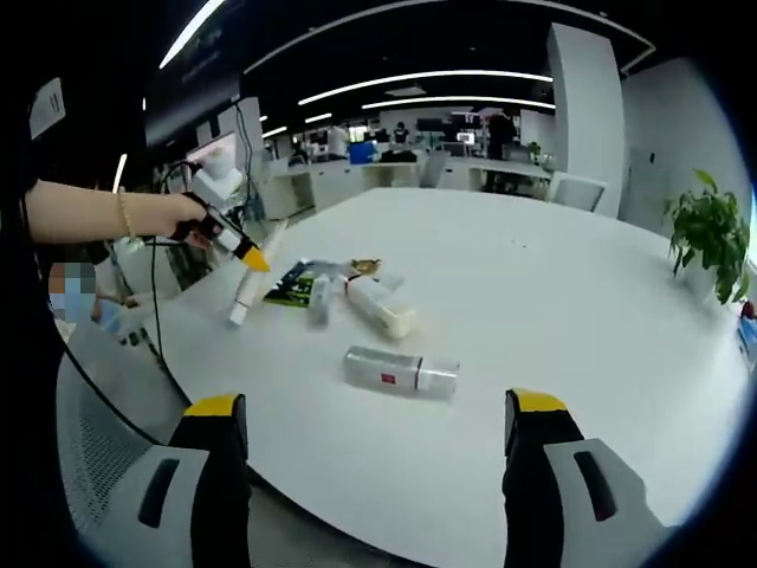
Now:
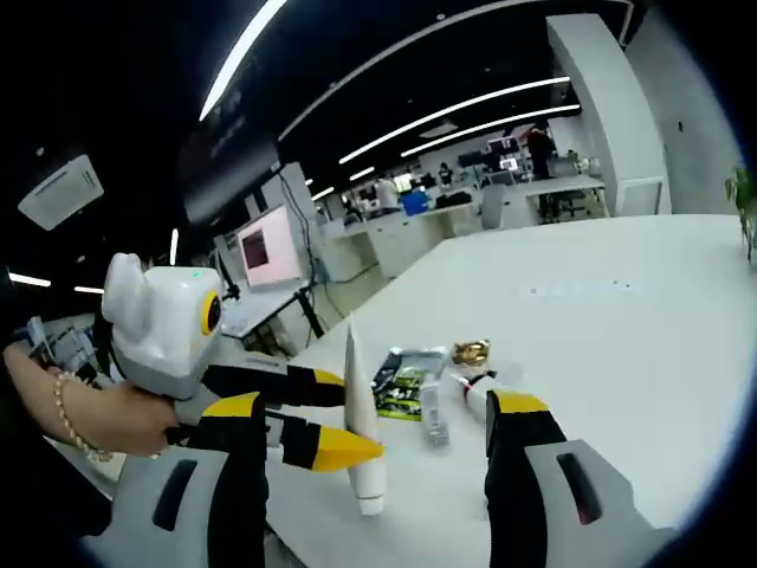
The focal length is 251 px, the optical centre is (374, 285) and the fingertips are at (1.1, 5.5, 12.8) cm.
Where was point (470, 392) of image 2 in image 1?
[349, 286]
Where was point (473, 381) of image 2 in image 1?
[351, 278]
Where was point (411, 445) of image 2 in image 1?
[296, 323]
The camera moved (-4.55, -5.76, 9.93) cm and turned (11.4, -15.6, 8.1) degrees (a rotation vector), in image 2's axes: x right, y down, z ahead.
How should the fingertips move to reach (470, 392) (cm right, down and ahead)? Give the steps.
In image 1: (349, 286)
Lens distortion: too large to triangulate
Estimated depth ≈ 26.5 cm
Right of the camera ≈ 11.4 cm
Down from the camera ≈ 12.7 cm
Offset = (right, down, depth) − fingertips = (11.4, 12.7, 26.5) − (1.1, 5.5, 12.8) = (10.3, 7.2, 13.7) cm
Between the fingers? no
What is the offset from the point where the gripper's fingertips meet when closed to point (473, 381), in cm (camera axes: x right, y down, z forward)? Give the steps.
In image 1: (351, 278)
Lens distortion: too large to triangulate
Estimated depth ≈ 27.5 cm
Right of the camera ≈ 12.2 cm
Down from the camera ≈ 11.7 cm
Offset = (right, down, depth) − fingertips = (12.2, 11.7, 27.5) − (1.1, 5.5, 12.8) = (11.1, 6.2, 14.7) cm
Between the fingers? no
